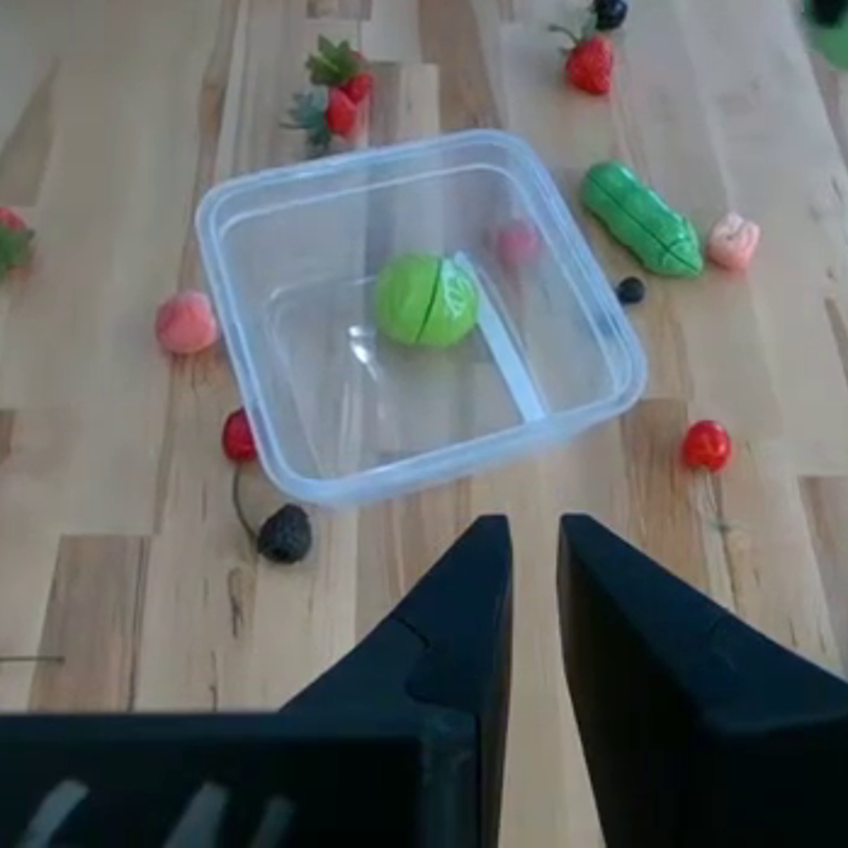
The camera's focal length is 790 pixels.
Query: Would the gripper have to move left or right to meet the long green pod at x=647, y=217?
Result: Right
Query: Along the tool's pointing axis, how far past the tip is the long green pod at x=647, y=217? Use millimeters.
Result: 364 millimeters
